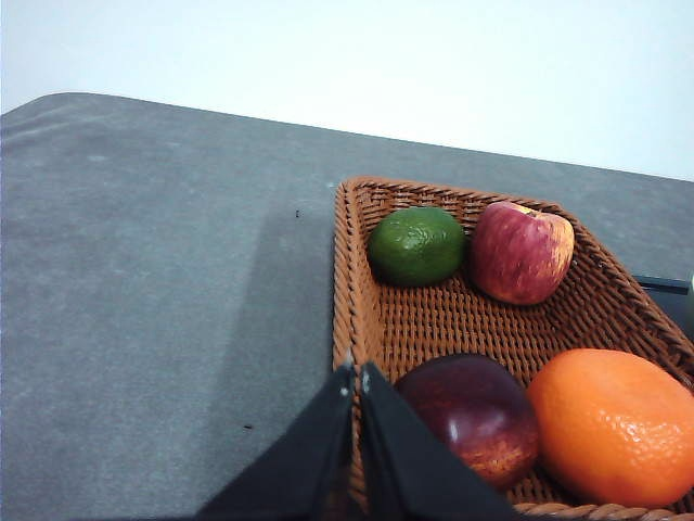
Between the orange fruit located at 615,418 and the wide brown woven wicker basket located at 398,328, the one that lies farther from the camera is the wide brown woven wicker basket.
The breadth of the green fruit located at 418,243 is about 2.8 inches.
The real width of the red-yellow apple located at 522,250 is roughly 2.6 inches.
